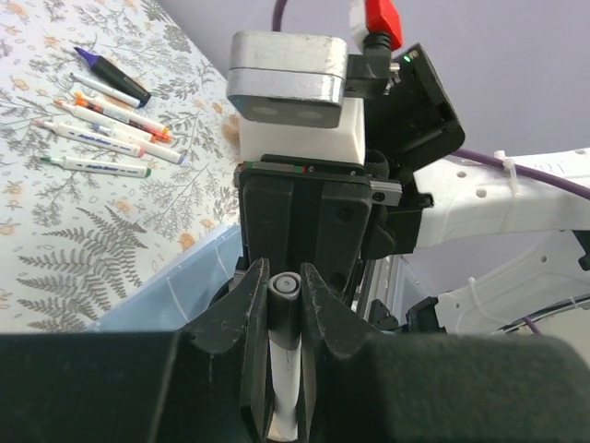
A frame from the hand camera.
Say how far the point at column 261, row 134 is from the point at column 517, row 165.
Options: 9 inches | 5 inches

9 inches

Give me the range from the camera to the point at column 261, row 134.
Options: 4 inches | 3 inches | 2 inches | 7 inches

7 inches

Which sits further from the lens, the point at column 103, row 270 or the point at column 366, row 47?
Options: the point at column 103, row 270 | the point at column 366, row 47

the point at column 103, row 270

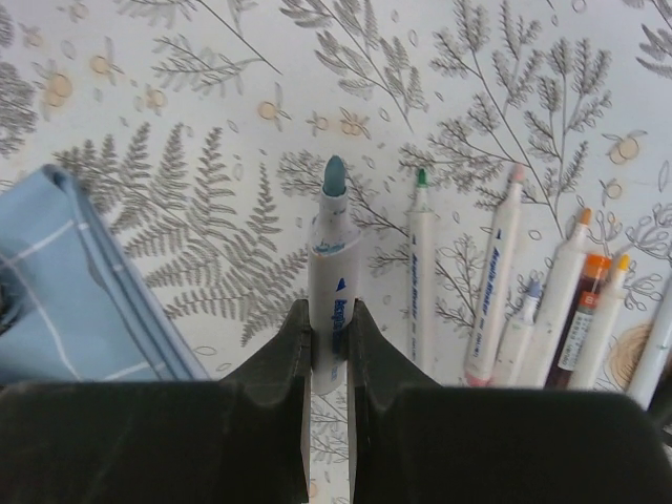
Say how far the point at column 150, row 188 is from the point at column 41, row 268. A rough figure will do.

3 inches.

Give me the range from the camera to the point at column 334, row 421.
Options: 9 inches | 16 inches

9 inches

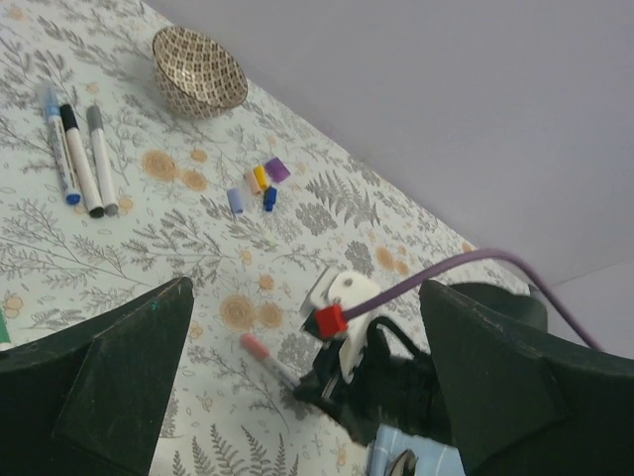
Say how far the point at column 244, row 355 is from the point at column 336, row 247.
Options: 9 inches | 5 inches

9 inches

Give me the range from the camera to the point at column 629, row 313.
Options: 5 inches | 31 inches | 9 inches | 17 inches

31 inches

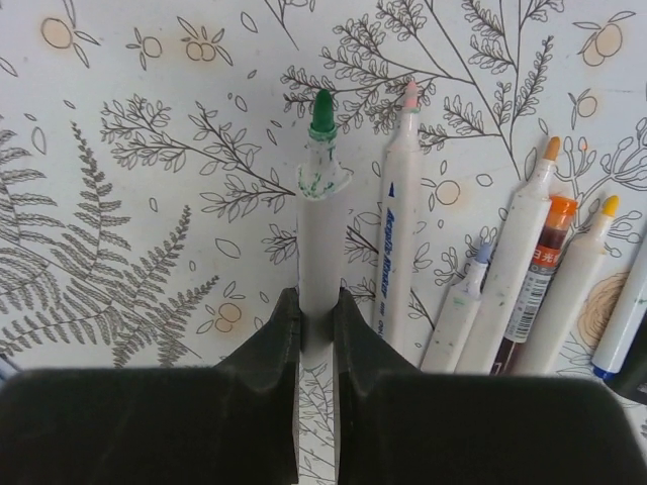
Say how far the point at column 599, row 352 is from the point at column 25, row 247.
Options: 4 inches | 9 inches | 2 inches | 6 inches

9 inches

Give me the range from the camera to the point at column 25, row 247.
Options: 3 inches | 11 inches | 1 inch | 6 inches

6 inches

